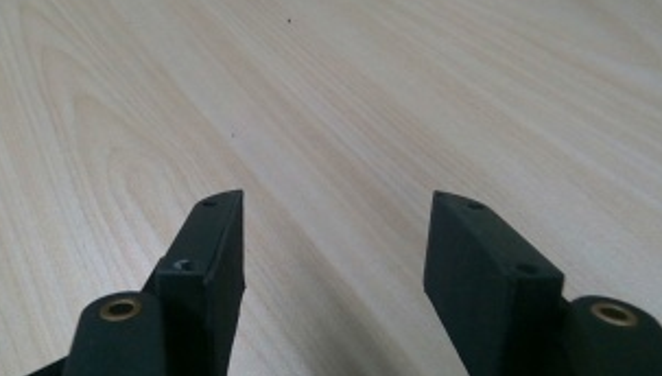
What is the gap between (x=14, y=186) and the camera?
0.176 m

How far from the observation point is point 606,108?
0.166m

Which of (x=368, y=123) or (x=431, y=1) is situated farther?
(x=431, y=1)

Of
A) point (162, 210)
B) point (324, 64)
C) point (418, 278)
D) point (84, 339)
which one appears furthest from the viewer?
point (324, 64)

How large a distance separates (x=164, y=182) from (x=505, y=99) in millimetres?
125

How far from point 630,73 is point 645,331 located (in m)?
0.136

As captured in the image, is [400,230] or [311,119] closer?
[400,230]

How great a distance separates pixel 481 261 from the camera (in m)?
0.079

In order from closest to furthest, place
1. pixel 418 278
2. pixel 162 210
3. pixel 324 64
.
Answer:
pixel 418 278
pixel 162 210
pixel 324 64

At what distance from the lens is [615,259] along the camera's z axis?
5.56 inches

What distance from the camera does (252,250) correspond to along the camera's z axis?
0.153 meters

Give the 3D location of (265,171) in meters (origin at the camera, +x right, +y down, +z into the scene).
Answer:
(-0.024, -0.006, 0.167)

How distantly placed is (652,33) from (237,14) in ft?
0.527

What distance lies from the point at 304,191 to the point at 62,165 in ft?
0.324

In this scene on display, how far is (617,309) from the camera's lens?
0.070 meters

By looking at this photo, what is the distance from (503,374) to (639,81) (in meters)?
0.139

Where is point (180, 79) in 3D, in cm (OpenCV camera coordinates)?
(-6.3, -4.5, 19.4)

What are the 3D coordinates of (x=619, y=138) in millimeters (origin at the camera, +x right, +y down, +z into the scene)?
(92, -16, 160)

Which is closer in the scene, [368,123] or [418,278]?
[418,278]

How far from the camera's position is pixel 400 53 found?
0.188 m

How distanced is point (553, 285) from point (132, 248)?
133mm

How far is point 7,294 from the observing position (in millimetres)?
153

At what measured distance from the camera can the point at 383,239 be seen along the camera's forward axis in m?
0.151
